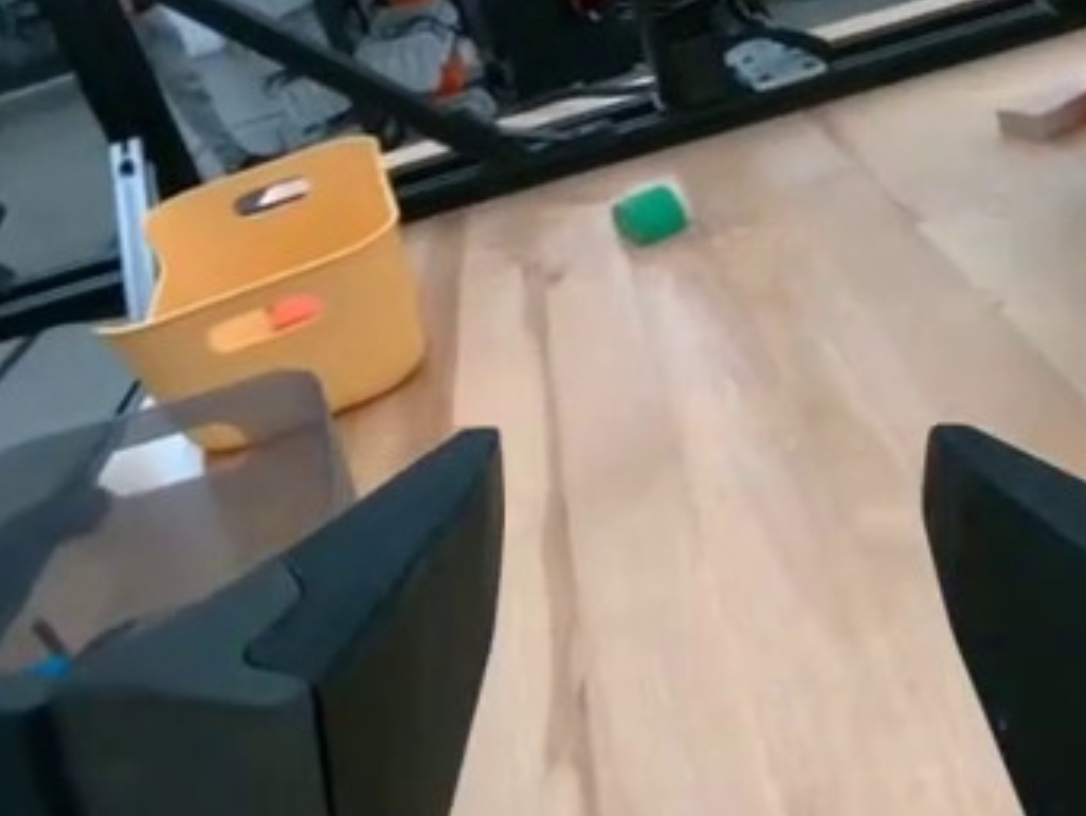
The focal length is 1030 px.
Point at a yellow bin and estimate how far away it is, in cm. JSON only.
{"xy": [284, 280], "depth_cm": 43.7}
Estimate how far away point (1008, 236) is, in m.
0.464
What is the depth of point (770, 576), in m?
0.318
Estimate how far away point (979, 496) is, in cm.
9.2
